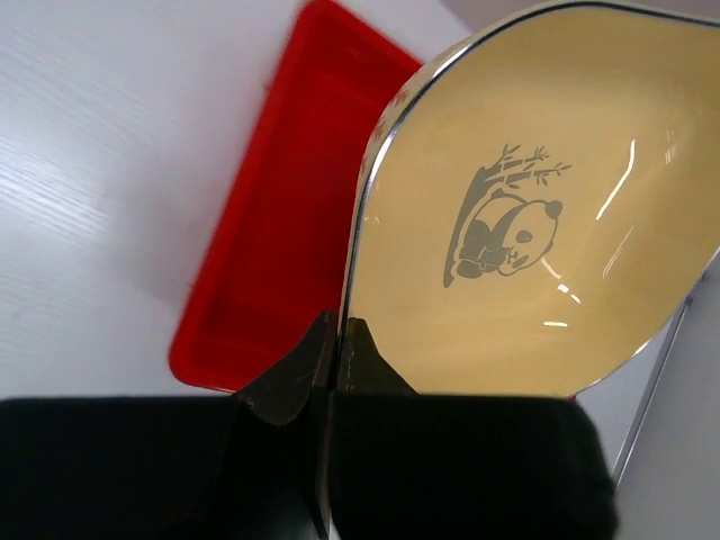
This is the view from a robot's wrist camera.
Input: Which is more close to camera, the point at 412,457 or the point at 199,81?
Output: The point at 412,457
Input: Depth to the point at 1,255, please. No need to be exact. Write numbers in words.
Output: Twelve inches
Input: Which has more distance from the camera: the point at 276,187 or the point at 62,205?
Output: The point at 276,187
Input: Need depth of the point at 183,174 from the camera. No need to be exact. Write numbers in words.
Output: Fourteen inches
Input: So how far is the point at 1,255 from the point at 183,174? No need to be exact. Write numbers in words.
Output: Five inches
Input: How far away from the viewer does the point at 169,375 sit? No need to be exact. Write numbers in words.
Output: Fifteen inches
